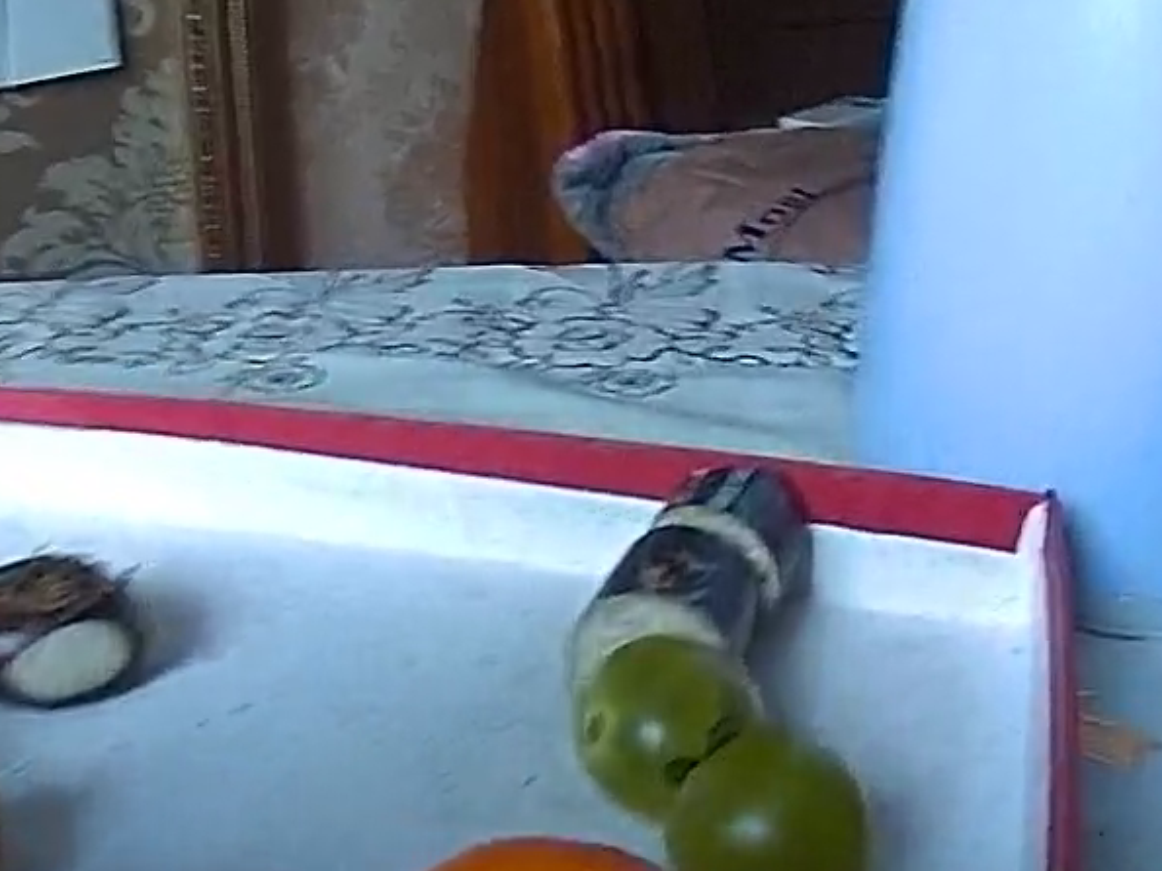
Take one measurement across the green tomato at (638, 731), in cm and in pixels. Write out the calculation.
Physical span ≈ 3.2 cm
Edges: (592, 777), (721, 651)
Span in pixels = √((721 - 592)² + (777 - 651)²) = 180 px
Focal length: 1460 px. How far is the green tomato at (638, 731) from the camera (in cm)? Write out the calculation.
Distance from the camera = focal length × physical span / span in pixels = 1460 × 3.2 / 180 = 26.0 cm
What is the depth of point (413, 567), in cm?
35.7
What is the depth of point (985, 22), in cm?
31.6
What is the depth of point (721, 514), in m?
0.31
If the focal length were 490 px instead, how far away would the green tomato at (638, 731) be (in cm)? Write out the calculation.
Distance from the camera = focal length × physical span / span in pixels = 490 × 3.2 / 180 = 8.7 cm
